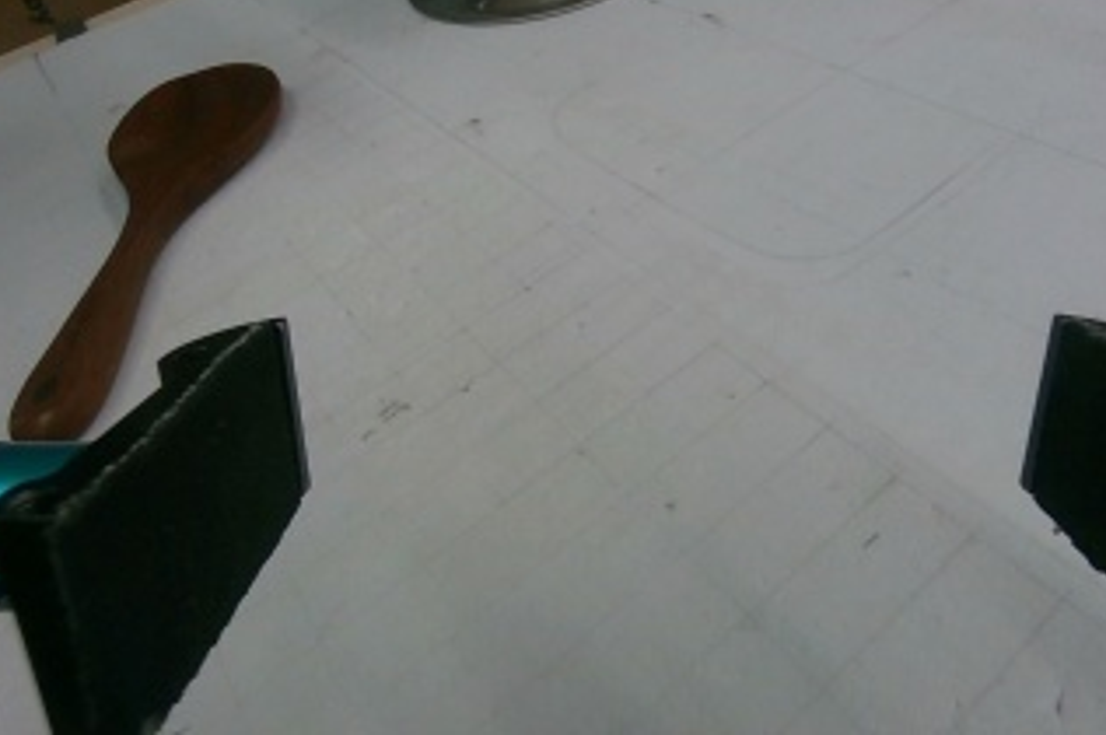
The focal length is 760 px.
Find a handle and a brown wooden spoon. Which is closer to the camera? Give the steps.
Handle: pixel (68, 386), depth ≈ 22.6 cm
Brown wooden spoon: pixel (190, 131), depth ≈ 32.8 cm
Comparison: 22.6 < 32.8
Closer: handle
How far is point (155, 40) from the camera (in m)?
0.44
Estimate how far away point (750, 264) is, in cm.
22.9
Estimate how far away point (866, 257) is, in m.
0.22
